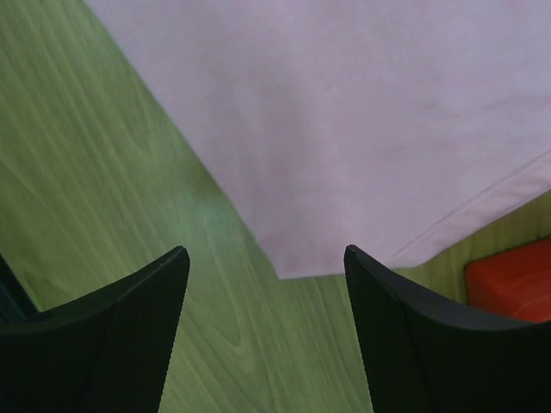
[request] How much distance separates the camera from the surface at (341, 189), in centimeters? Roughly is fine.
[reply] 21
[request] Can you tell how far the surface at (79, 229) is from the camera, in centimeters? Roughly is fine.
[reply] 21
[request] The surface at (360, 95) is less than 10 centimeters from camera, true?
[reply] No.
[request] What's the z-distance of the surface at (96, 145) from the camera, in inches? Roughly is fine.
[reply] 7
